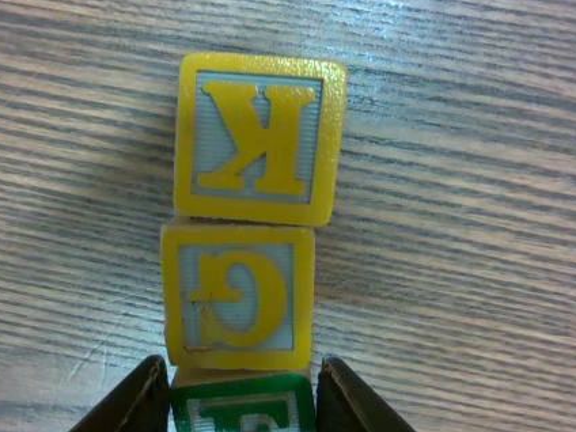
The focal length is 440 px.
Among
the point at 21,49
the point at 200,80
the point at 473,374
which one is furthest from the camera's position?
the point at 473,374

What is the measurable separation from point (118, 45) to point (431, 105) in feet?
0.253

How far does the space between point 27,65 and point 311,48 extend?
0.230 ft

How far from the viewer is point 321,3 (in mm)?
104

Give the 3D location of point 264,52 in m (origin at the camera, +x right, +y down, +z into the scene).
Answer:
(-0.006, -0.039, 0.106)

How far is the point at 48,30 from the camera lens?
0.334ft

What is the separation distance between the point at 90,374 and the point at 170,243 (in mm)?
64

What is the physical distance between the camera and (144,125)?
0.108 meters

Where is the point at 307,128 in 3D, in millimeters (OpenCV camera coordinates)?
(3, -16, 80)

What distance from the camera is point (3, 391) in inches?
4.74

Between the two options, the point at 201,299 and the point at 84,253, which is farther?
the point at 84,253

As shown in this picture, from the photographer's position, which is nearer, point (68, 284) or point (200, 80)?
point (200, 80)

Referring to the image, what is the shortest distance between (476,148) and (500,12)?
0.102 feet

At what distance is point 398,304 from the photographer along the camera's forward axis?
120mm

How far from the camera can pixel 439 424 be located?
12.8 centimetres

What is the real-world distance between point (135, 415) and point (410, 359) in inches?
3.18

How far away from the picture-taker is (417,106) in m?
0.110

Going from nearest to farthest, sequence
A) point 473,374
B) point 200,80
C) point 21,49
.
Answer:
point 200,80 < point 21,49 < point 473,374

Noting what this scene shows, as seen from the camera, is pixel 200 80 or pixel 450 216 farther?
pixel 450 216

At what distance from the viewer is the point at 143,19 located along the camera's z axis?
0.103m

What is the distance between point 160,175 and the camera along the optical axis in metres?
0.110

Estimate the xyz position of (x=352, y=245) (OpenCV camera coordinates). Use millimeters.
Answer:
(16, 8, 116)

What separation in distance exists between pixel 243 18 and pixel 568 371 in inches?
4.93
